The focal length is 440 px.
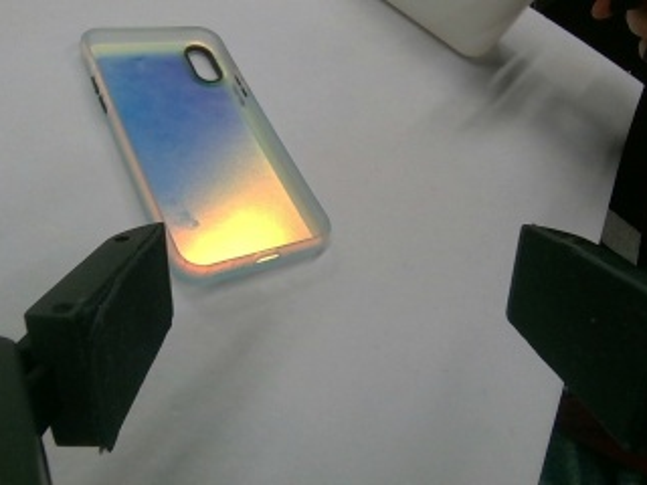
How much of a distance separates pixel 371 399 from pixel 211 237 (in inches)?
3.64

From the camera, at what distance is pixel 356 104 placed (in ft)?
0.91

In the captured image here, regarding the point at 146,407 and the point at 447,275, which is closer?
the point at 146,407

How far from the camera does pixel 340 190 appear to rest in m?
0.23

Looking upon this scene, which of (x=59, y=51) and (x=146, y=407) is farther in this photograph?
(x=59, y=51)

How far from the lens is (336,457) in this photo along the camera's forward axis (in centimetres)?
15.5

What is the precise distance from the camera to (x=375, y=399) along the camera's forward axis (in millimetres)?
174

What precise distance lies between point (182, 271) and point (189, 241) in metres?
0.01

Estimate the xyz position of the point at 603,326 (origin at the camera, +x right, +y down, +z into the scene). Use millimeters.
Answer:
(49, 15, 80)

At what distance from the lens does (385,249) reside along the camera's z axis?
219 millimetres

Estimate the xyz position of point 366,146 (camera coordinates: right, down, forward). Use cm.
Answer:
(2.5, -5.6, 25.8)

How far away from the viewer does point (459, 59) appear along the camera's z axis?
1.187 ft

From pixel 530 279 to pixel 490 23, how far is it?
12.09 inches

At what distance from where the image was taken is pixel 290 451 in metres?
0.15

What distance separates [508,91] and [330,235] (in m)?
0.24

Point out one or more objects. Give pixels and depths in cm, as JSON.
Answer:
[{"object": "phone case", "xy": [201, 152], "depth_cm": 20.7}]

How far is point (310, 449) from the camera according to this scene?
0.15 m

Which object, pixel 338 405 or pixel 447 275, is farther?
pixel 447 275
